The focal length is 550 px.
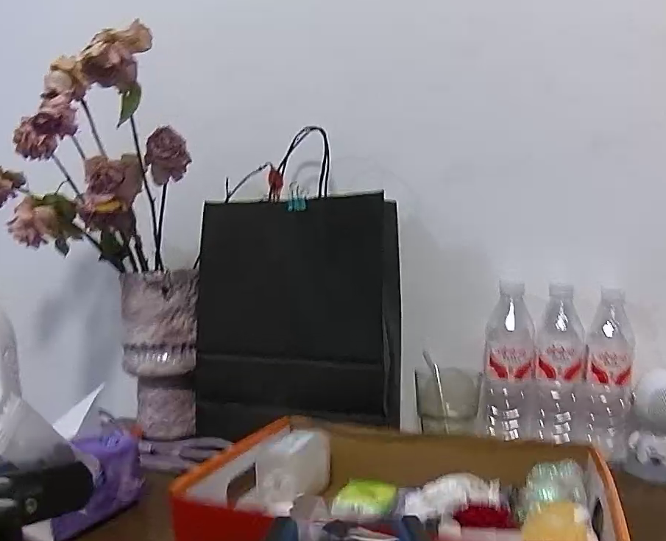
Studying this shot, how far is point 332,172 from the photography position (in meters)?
0.763

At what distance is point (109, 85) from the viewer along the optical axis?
0.568 meters

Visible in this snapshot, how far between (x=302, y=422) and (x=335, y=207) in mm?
255

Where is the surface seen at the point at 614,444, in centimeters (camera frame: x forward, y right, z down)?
(60.0, 35.9, 20.5)

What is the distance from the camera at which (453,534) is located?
0.340 m

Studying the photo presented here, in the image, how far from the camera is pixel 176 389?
0.732 metres

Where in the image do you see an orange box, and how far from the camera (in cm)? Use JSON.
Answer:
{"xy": [205, 519], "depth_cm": 35.4}

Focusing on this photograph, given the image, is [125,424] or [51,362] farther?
[51,362]

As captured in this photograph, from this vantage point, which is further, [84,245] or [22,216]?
[84,245]

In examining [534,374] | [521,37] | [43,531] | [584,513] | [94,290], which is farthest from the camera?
[94,290]

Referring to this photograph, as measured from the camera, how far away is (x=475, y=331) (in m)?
0.695

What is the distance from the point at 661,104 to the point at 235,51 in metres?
0.620

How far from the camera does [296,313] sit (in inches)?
25.90

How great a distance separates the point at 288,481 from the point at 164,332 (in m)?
0.330

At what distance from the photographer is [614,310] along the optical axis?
1.988 ft

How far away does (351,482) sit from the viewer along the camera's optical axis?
0.502m

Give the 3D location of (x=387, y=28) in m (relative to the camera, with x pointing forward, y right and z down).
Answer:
(0.736, 0.074, -0.356)

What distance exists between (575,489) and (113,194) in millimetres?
609
